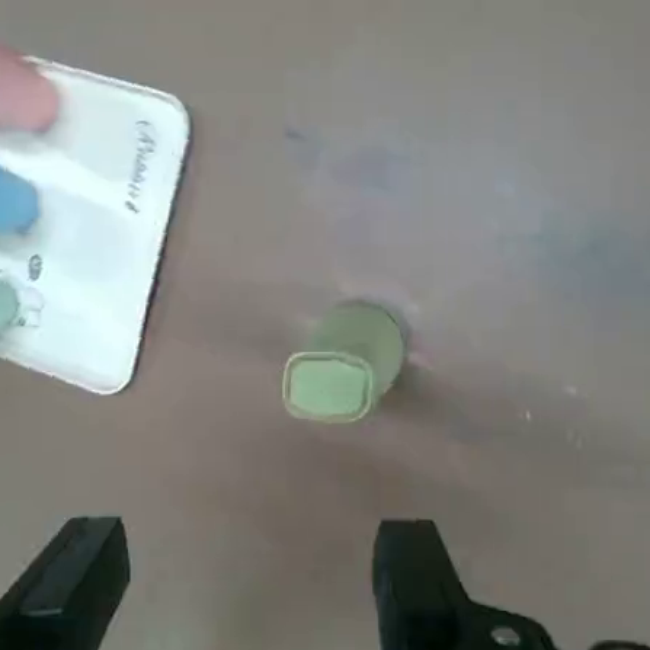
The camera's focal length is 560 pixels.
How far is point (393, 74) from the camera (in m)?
0.483
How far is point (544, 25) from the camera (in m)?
0.450
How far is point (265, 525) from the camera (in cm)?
57.9
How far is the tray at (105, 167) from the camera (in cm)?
57.9
